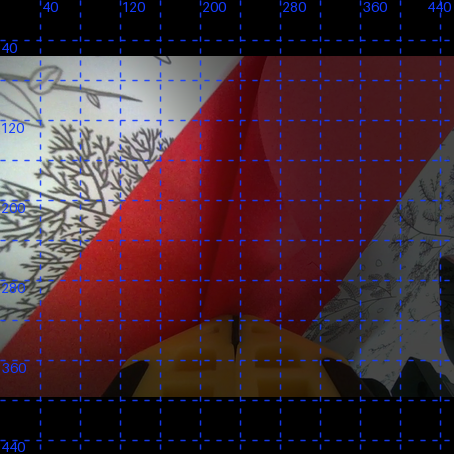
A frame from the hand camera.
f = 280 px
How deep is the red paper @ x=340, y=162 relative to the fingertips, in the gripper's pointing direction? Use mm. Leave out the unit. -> 28
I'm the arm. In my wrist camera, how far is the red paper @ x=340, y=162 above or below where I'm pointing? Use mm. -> 50 up
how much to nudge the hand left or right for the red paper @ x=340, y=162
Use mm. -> 37 right
